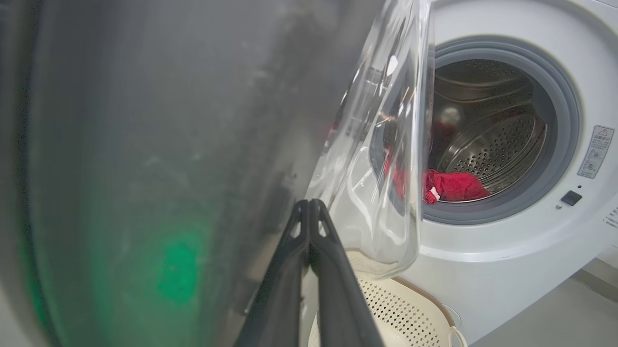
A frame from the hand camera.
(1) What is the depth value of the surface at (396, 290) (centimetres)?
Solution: 54 centimetres
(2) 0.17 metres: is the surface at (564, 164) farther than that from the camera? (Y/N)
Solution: Y
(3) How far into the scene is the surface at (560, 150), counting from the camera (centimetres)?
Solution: 35 centimetres
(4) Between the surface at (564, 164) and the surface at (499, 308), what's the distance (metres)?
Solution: 0.31 metres
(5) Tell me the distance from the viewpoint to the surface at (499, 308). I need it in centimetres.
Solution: 46 centimetres
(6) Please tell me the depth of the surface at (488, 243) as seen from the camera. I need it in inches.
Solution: 17 inches
